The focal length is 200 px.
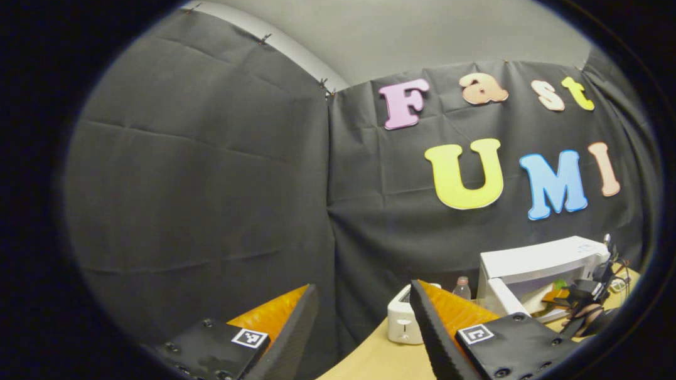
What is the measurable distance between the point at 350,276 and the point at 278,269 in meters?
0.388

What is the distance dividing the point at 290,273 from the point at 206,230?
0.375 meters

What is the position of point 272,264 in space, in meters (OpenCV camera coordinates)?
(-0.249, 0.308, 0.664)

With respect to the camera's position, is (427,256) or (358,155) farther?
(358,155)

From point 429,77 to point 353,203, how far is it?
0.956 meters

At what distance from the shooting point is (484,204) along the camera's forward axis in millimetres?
663

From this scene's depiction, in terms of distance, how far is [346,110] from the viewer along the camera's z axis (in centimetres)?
117.2

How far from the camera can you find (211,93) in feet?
1.858

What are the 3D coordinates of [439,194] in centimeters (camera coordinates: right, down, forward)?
(42.7, 1.8, 77.3)

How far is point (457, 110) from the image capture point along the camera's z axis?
80.1 centimetres

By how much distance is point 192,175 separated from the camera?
0.504m

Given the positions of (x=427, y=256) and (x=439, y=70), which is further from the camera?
(x=439, y=70)

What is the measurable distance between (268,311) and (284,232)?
681 millimetres

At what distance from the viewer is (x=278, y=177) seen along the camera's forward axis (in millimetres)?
795

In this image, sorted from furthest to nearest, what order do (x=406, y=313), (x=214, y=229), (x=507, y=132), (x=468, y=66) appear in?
1. (x=468, y=66)
2. (x=507, y=132)
3. (x=214, y=229)
4. (x=406, y=313)

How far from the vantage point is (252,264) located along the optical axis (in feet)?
1.972

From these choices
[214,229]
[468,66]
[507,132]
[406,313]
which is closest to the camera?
[406,313]

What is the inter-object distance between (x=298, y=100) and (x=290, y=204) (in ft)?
2.089

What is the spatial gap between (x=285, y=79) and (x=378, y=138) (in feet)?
2.083

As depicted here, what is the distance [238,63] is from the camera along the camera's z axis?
0.661 m

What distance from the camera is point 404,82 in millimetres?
1001

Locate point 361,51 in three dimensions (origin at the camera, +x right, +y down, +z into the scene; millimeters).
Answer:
(223, -1918, 1869)

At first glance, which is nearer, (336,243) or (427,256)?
(427,256)
